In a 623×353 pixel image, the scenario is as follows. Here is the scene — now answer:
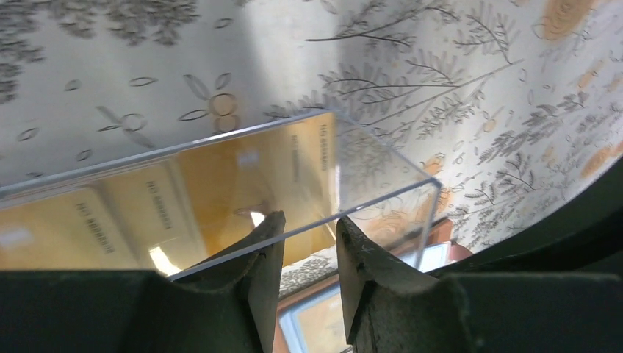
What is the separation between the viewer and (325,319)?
22.7 cm

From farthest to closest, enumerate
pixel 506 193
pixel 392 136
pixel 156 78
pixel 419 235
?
1. pixel 506 193
2. pixel 419 235
3. pixel 392 136
4. pixel 156 78

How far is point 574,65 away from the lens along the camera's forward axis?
206 millimetres

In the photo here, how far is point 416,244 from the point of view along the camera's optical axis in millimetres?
243

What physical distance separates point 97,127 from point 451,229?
0.248 metres

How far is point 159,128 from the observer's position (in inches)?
4.48

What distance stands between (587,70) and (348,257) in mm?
236

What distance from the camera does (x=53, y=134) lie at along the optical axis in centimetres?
10.0

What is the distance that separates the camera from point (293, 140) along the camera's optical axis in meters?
0.141

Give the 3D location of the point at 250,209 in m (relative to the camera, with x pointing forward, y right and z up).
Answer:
(0.148, -0.029, -0.014)

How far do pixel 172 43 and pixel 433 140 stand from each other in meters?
0.146

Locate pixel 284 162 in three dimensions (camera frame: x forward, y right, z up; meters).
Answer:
(0.145, -0.013, 0.008)

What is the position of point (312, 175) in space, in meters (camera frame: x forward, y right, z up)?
(0.157, 0.000, 0.002)

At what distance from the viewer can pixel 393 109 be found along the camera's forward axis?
0.159 m

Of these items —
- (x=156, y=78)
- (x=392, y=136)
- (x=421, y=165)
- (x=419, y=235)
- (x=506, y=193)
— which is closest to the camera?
(x=156, y=78)

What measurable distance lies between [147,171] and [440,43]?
0.460 feet

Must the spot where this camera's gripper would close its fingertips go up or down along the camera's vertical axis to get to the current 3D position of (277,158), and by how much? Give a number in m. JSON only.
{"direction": "up", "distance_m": 0.028}

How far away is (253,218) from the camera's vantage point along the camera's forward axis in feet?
0.495

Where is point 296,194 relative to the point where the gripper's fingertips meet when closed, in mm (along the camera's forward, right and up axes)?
(8, -6, 11)

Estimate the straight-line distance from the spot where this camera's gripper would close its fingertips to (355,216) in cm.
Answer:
5.4

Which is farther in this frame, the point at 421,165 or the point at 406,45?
the point at 421,165

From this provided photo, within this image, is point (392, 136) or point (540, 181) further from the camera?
point (540, 181)

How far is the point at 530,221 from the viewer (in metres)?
0.328

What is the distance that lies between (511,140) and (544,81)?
0.042 meters

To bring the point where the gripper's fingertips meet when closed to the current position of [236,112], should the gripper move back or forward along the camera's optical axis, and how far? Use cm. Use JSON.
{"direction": "back", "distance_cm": 2.6}

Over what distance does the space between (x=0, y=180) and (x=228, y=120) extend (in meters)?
0.075

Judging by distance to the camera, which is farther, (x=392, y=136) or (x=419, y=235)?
(x=419, y=235)
